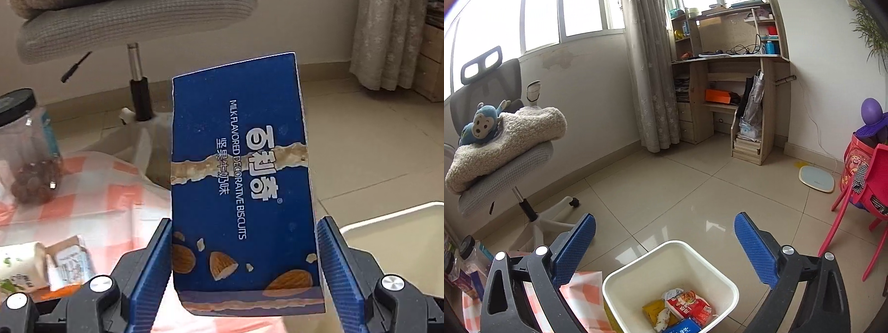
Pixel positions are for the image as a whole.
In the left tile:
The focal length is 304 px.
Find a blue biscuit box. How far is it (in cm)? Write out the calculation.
Position in the image: (241, 179)
Edges: (171, 197), (310, 182)
Size in the image = √((310 - 171)² + (197 - 182)²) = 140 px
Actual size ≈ 5.2 cm
Depth = focal length × actual size / size in the image = 304 × 5.2 / 140 = 11.3 cm
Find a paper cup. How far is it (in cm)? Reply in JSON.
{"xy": [7, 270], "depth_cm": 23.0}
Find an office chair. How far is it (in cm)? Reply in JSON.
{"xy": [135, 22], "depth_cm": 41.8}
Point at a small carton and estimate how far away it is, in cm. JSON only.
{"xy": [71, 260], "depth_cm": 27.5}
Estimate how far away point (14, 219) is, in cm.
34.5
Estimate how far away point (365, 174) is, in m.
0.85
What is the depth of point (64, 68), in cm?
105.2
